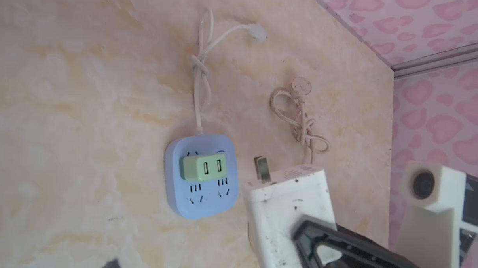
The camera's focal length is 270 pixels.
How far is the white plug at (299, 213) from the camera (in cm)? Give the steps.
True size ≈ 5.6 cm
Edge pixels: (248, 221), (332, 208)
Size in the image = √((332 − 248)² + (221 − 208)²) = 85 px
Depth = focal length × true size ÷ size in the image = 270 × 5.6 ÷ 85 = 17.8 cm
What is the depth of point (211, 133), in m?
0.393
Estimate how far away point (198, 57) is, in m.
0.386
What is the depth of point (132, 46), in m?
0.339
